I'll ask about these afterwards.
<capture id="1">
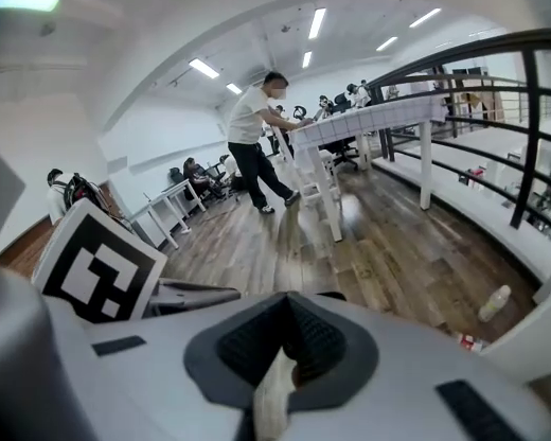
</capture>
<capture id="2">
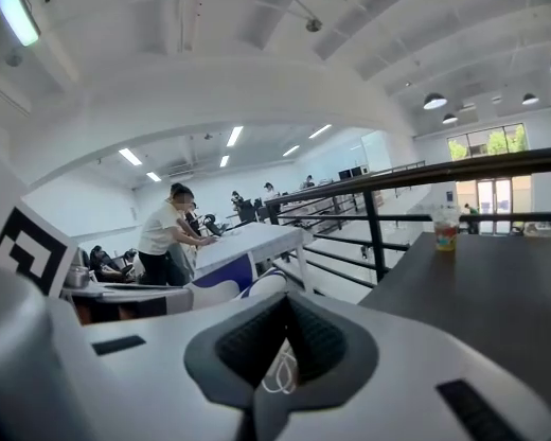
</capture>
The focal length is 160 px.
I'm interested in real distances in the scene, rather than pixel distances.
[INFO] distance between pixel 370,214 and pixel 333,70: 4.02 m.
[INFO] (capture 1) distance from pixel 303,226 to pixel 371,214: 0.58 m.
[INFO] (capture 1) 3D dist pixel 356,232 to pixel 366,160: 1.32 m.
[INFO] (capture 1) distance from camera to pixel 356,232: 1.05 m.
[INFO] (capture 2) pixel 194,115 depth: 1.69 m.
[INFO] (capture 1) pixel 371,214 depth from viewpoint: 1.13 m.
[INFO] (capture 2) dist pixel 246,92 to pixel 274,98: 0.48 m.
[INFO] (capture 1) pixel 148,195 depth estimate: 2.61 m.
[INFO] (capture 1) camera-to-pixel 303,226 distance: 1.40 m.
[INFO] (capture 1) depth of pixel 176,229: 3.02 m.
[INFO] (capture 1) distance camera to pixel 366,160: 1.84 m.
